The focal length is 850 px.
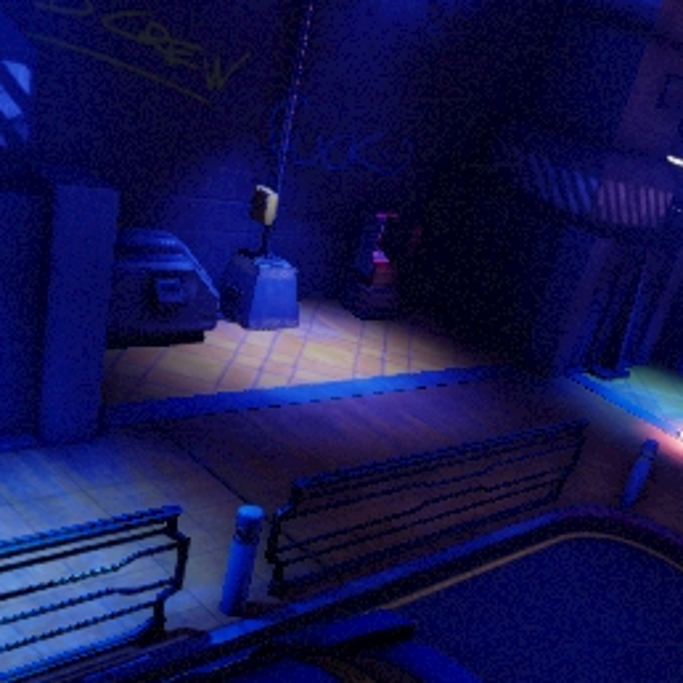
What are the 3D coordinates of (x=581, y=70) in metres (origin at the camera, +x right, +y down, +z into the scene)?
(4.56, -4.93, 16.32)

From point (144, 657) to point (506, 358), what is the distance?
10.9 meters

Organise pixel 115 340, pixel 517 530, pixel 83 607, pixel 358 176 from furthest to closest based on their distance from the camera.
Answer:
pixel 358 176 → pixel 115 340 → pixel 517 530 → pixel 83 607

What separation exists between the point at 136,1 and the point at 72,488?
693cm

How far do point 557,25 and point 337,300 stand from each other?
725 cm

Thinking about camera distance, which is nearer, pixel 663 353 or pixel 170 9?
pixel 170 9

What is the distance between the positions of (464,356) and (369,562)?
25.4ft

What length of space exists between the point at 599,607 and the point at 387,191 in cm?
991

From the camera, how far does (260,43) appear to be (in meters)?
14.3

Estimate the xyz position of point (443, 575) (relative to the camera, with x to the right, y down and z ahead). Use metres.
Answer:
(1.15, 2.66, 9.28)

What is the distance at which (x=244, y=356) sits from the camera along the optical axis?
13532 mm

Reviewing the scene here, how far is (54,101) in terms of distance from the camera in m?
12.8

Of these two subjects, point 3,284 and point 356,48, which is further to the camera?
point 356,48

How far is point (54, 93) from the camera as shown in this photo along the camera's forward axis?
12723 millimetres

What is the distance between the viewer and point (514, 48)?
17672 mm

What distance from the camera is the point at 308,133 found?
15398 millimetres

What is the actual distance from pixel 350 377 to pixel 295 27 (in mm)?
5373

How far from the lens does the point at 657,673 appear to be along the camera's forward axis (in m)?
8.24

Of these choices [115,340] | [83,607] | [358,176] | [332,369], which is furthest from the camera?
[358,176]

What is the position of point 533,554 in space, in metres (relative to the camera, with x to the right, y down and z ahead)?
(2.39, 2.67, 10.11)

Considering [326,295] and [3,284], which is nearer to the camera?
[3,284]

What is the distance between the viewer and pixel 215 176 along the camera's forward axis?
48.0 feet

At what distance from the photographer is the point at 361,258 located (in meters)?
16.2
